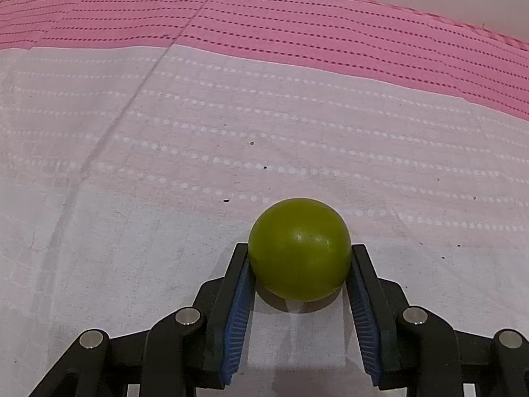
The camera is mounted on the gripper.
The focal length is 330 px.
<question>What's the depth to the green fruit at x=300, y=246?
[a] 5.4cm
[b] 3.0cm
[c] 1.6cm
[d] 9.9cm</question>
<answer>d</answer>
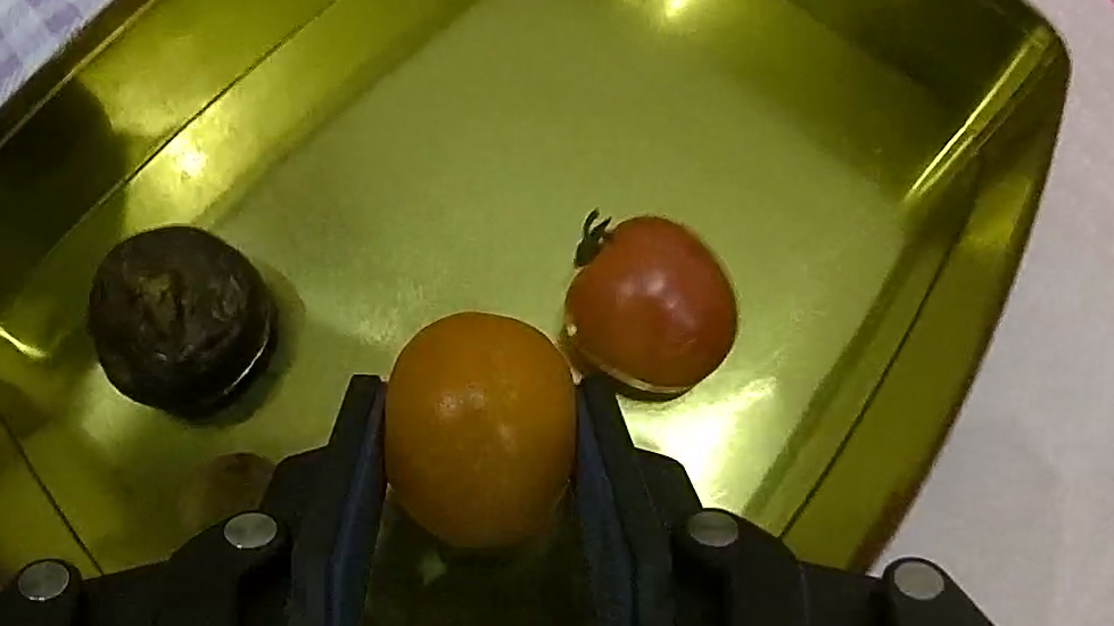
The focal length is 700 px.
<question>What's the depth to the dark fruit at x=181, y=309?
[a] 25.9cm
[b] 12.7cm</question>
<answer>b</answer>
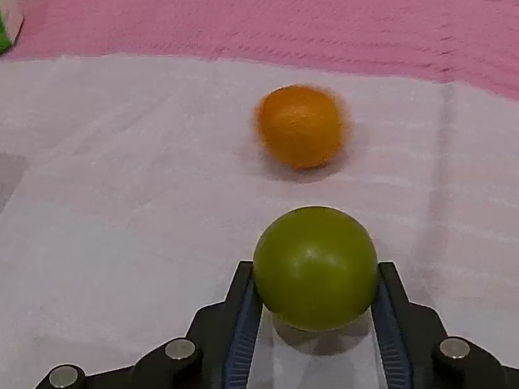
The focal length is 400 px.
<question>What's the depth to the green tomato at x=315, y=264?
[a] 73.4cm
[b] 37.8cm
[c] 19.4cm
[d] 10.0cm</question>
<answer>d</answer>
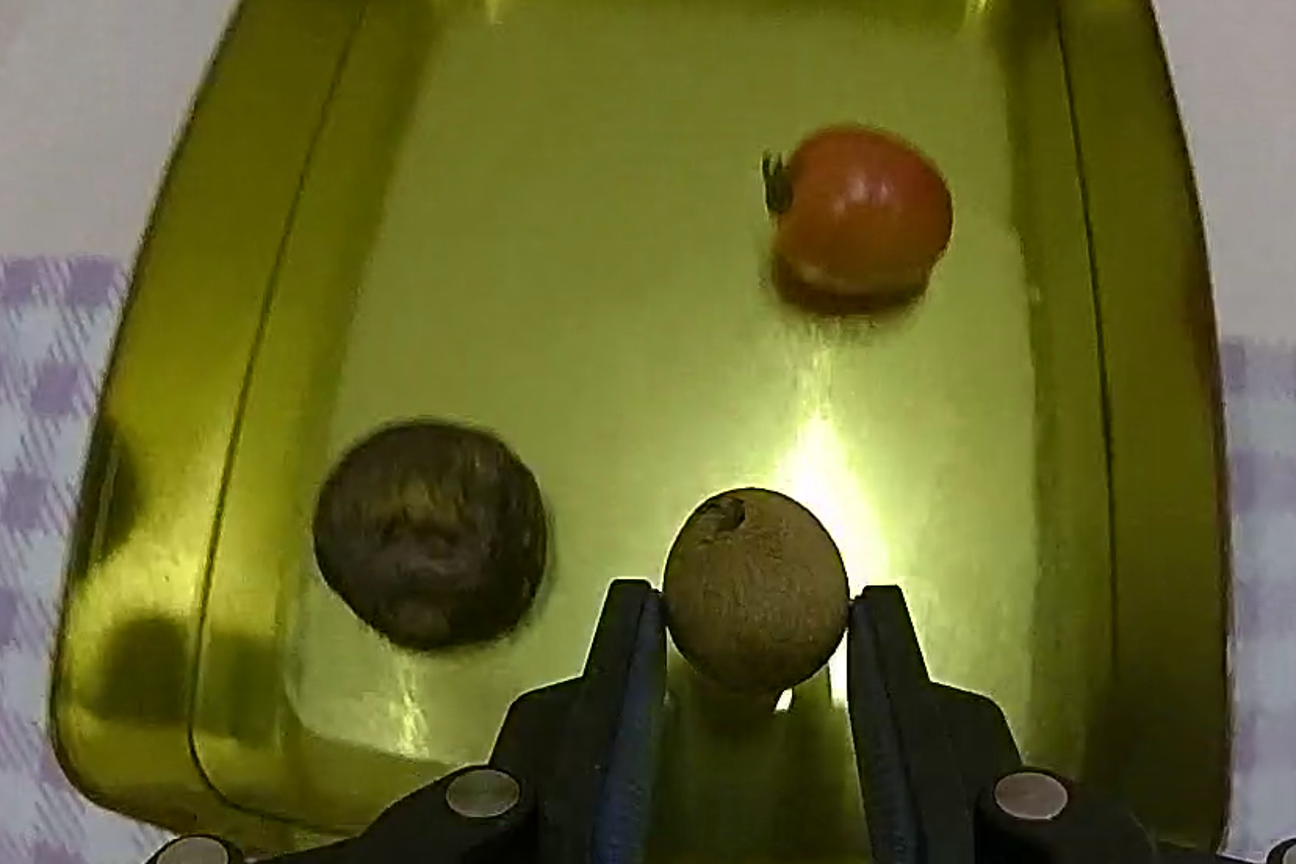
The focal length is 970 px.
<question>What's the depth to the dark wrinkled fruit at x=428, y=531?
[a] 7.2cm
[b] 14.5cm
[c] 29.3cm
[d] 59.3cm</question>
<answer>b</answer>
